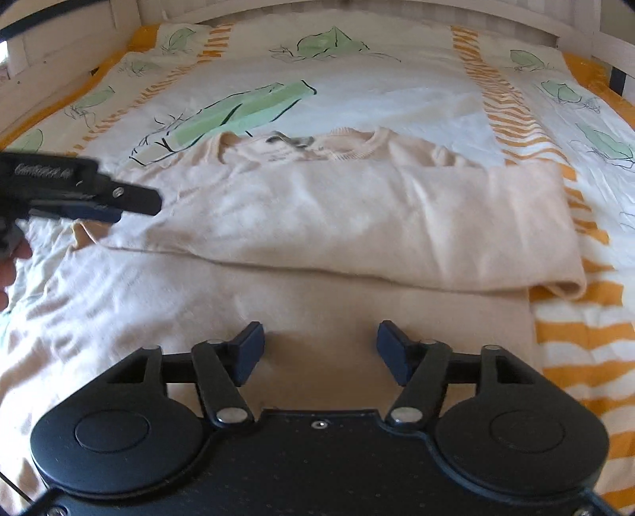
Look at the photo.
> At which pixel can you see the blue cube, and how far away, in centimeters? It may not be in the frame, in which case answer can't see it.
can't see it
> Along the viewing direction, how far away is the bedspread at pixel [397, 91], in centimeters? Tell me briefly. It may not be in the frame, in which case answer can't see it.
Roughly 38.4cm from the viewpoint.
